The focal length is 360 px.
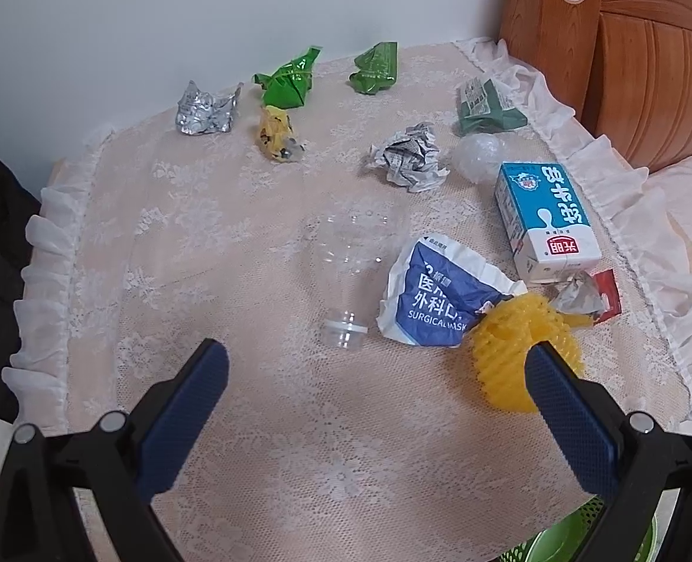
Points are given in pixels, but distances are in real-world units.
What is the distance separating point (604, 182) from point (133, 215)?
507 mm

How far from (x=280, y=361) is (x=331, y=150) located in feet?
0.73

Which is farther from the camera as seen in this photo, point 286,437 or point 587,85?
point 587,85

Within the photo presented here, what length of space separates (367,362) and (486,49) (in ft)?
1.62

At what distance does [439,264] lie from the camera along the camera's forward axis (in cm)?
22.3

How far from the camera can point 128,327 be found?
0.28 meters

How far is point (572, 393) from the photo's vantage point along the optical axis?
0.08m

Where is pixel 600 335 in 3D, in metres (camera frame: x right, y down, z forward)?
(0.204, 0.050, 0.241)

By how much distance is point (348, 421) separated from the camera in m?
0.24

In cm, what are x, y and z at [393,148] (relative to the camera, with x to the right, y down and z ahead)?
(4.2, -12.0, 31.4)

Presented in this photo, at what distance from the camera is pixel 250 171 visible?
0.36m

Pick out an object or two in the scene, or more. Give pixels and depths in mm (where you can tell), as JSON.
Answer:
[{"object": "milk carton", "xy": [547, 218], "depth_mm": 252}, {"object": "yellow foam net", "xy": [506, 353]}, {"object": "blue surgical mask packet", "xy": [435, 301], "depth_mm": 222}, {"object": "clear plastic bottle", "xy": [349, 271]}, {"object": "lace-covered table", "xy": [275, 430]}]

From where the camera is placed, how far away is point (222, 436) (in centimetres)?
23.9

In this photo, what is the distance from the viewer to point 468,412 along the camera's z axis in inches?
9.11

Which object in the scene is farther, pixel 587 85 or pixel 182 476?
pixel 587 85

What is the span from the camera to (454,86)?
40.9 cm

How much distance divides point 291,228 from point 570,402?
0.909 ft

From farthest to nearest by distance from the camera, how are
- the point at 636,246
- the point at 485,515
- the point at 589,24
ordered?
the point at 589,24, the point at 636,246, the point at 485,515
